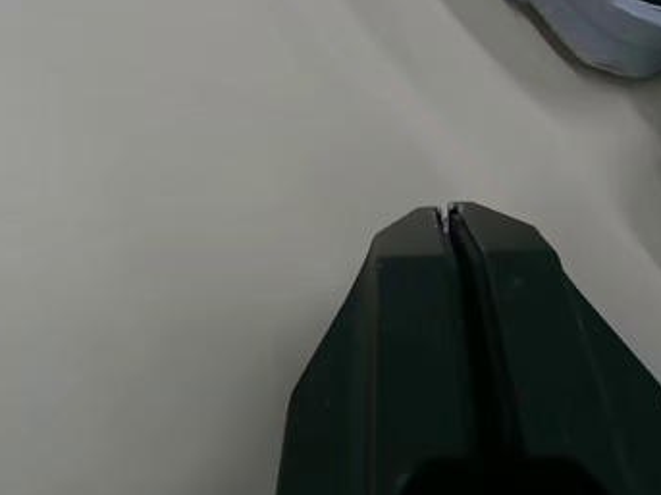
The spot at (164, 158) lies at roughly 12.0cm from the camera.
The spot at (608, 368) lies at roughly 6.6cm from the camera.
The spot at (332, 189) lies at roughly 12.2cm from the camera.
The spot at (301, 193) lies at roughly 12.1cm from the camera.
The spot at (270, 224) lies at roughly 11.8cm from the camera.
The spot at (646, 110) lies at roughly 13.8cm from the camera.
